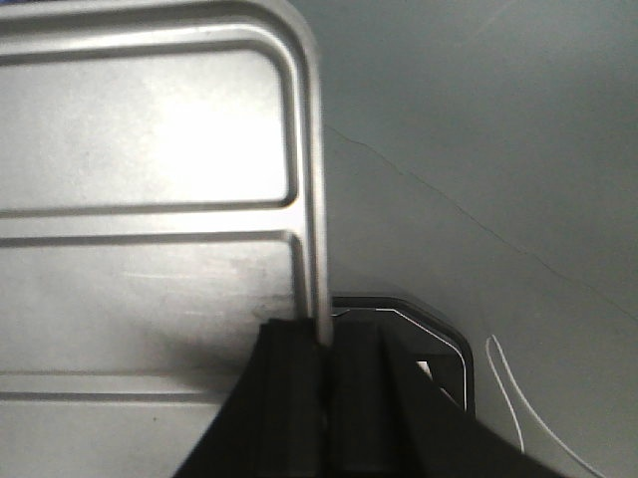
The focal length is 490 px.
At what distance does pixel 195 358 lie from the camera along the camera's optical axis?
0.415ft

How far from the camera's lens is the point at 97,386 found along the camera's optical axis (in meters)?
0.132

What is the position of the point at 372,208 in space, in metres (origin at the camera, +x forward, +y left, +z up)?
(0.930, -0.102, 0.026)

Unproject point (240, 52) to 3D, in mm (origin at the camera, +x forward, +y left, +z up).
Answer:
(109, 17, 38)

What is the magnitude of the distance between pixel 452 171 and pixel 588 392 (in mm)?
485

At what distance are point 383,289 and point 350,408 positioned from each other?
2.833 ft

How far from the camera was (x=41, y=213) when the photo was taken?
0.123 meters

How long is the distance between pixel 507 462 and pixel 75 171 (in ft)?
0.356

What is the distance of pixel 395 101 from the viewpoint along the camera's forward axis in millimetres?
911

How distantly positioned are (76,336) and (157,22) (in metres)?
0.081

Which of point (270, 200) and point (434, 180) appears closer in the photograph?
point (270, 200)

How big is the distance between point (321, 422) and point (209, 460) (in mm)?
21

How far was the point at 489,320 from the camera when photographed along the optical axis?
0.923m

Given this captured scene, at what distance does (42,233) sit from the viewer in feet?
0.407

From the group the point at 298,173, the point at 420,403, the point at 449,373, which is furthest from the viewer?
the point at 449,373

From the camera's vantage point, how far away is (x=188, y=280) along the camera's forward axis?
0.122m

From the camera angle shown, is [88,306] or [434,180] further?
[434,180]

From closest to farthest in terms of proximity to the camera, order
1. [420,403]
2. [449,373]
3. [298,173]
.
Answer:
[420,403] → [298,173] → [449,373]

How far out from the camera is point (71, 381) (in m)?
0.133

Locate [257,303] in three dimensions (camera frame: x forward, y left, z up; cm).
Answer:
(12.1, 1.5, -2.0)

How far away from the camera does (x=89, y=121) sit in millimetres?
116

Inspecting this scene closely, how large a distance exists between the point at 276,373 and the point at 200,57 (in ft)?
0.230

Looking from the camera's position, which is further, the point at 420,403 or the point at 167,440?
the point at 167,440
